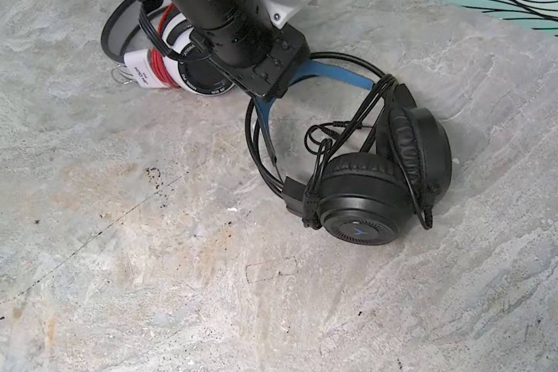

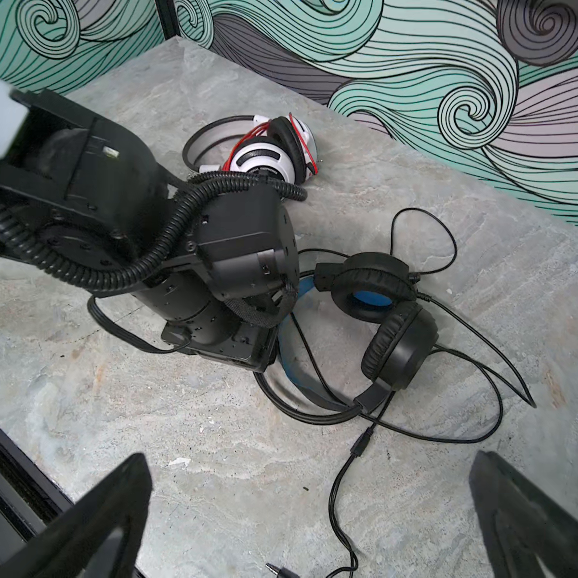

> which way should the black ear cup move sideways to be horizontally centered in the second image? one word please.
left
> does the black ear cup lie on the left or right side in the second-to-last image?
right
